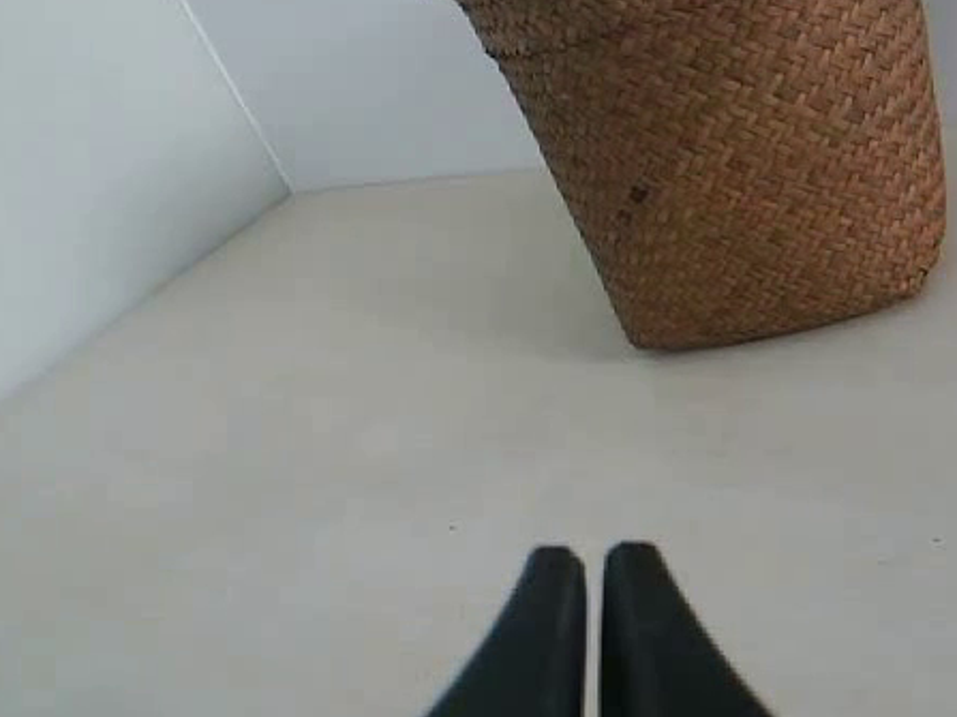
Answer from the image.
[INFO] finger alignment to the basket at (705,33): right 5.0 centimetres and up 3.7 centimetres
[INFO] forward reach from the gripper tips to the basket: 36.8 centimetres
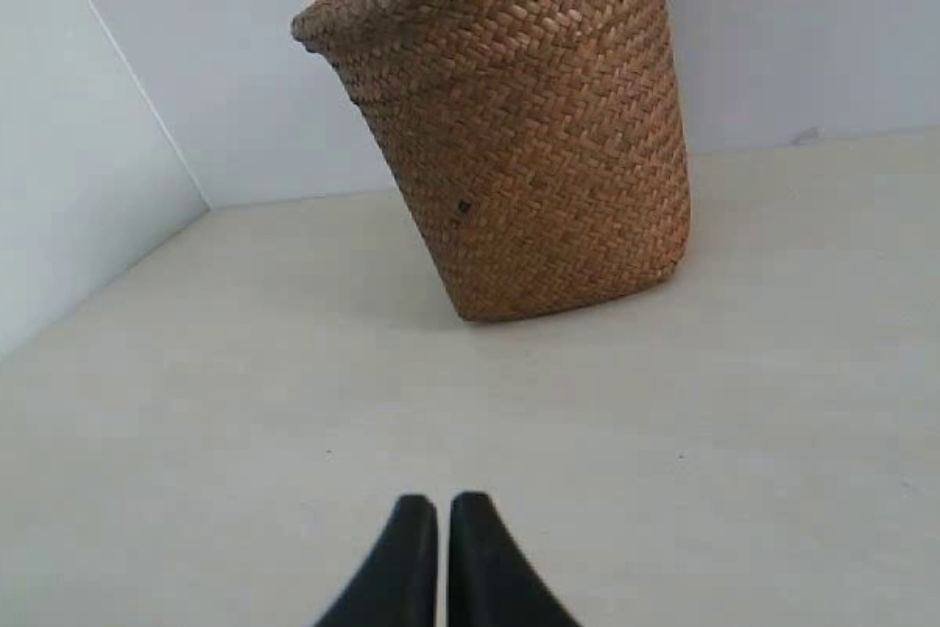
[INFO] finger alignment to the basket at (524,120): right 5.1 centimetres and up 3.6 centimetres
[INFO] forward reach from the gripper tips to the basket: 37.5 centimetres
